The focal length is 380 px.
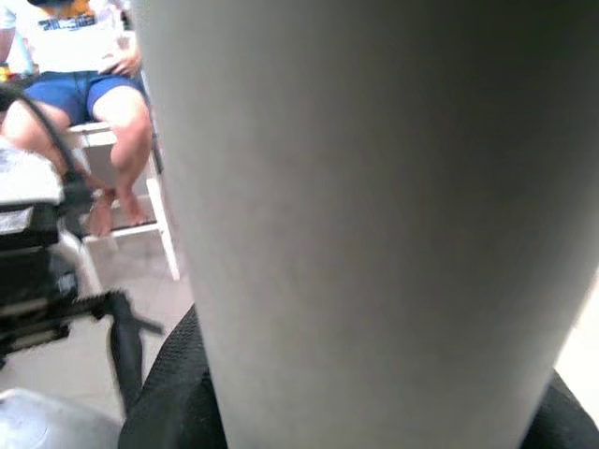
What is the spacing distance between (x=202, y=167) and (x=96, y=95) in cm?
123.0

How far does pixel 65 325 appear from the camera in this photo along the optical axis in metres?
0.212

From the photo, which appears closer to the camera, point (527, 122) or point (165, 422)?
point (527, 122)

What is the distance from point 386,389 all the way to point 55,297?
19.8 cm

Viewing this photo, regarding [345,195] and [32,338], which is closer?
[345,195]

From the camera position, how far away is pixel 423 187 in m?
0.041

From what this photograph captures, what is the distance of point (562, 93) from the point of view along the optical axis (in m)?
0.039

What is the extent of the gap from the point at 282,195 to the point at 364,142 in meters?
0.011

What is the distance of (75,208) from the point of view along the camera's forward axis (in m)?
0.179

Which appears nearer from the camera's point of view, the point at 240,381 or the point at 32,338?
the point at 240,381

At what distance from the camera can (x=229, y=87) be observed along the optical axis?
0.041 m

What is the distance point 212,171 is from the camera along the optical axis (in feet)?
0.154

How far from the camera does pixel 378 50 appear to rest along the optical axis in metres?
0.037

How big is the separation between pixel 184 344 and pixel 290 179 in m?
0.046

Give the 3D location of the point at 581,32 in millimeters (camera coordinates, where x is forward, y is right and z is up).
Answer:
(38, 28, 19)

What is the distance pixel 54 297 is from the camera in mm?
193

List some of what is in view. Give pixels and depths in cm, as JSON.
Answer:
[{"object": "seated person", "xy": [83, 93], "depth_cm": 108.9}]

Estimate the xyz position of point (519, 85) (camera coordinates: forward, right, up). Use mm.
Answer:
(38, 22, 14)
